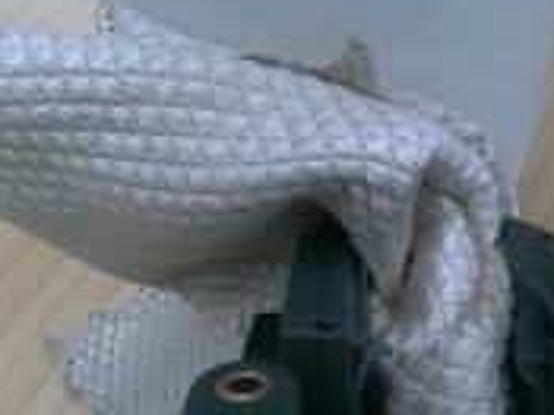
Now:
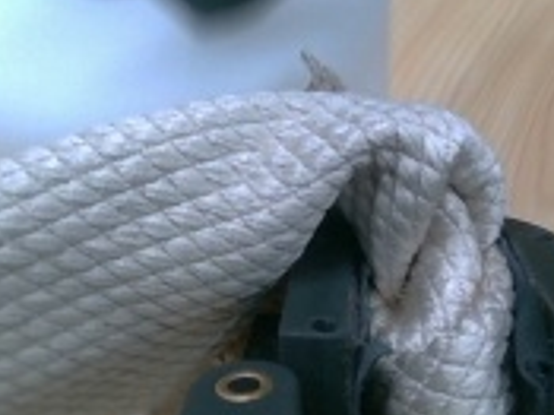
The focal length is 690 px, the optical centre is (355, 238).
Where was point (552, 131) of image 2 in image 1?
out of view
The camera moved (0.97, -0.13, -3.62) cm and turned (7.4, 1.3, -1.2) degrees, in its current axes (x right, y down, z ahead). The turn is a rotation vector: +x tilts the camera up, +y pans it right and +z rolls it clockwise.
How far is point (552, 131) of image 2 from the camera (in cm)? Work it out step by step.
Same point in image 1: out of view, so can't triangulate
Depth ≈ 24.8 cm
